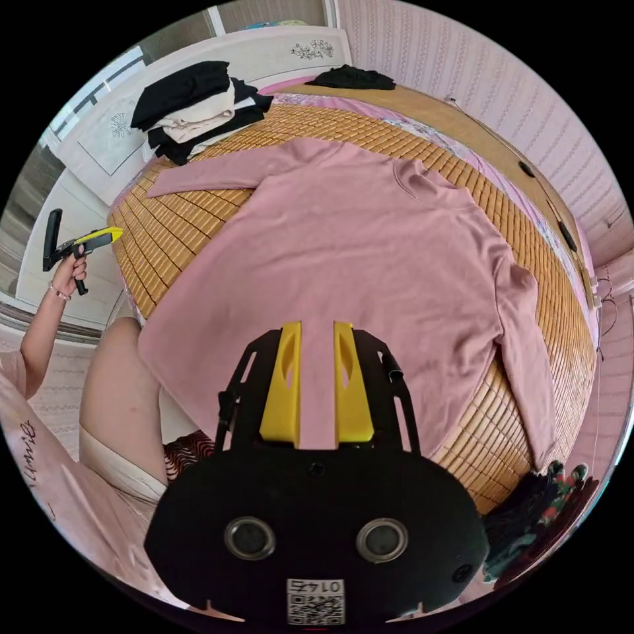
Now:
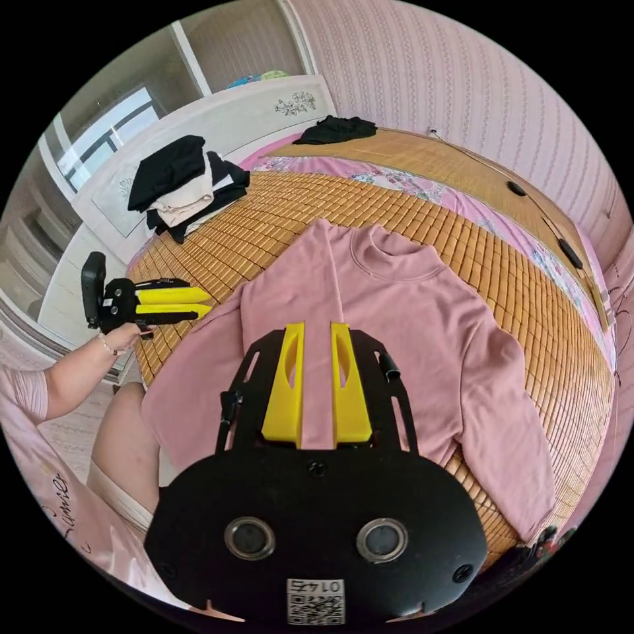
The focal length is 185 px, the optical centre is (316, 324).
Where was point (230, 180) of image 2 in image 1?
[251, 102]
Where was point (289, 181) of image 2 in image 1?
[311, 112]
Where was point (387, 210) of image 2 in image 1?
[419, 152]
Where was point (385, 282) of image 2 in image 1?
[429, 206]
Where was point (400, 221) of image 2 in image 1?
[433, 164]
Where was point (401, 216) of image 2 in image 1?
[433, 160]
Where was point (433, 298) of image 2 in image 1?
[468, 228]
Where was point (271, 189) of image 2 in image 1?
[292, 118]
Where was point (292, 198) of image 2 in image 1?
[319, 126]
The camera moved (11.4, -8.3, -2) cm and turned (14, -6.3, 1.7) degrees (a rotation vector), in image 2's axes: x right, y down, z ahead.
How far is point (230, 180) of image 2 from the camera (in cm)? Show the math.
Match in image 1: (251, 102)
Lens distortion: too large to triangulate
Depth by eye ≈ 44.7 cm
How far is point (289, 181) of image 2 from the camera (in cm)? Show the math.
Match in image 1: (311, 112)
Lens distortion: too large to triangulate
Depth by eye ≈ 56.0 cm
